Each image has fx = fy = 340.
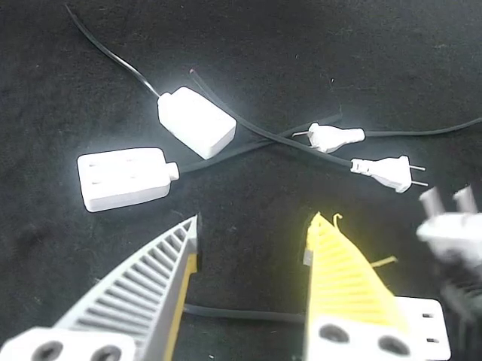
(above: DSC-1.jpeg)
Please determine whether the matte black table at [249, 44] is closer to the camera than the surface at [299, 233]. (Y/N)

N.

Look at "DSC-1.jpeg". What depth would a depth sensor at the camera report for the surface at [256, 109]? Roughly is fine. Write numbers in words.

Twenty-five centimetres.

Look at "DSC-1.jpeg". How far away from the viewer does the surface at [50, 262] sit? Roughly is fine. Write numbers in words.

Eighteen centimetres.

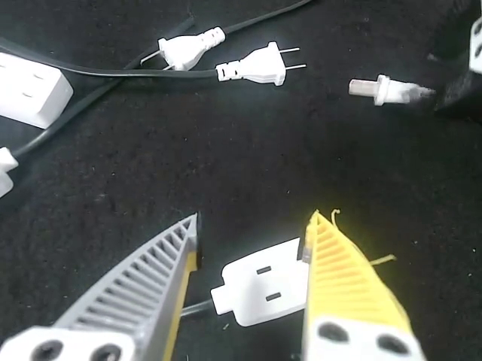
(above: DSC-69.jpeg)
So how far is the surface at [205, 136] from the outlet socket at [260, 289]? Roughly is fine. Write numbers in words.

Nine centimetres.

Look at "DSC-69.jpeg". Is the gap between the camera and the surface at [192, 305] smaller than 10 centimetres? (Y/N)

N.

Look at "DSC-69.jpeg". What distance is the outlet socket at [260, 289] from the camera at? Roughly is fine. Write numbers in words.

Fifteen centimetres.

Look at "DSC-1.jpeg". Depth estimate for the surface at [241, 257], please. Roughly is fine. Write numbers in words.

Twenty centimetres.

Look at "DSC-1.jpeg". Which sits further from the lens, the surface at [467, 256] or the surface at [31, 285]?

The surface at [31, 285].

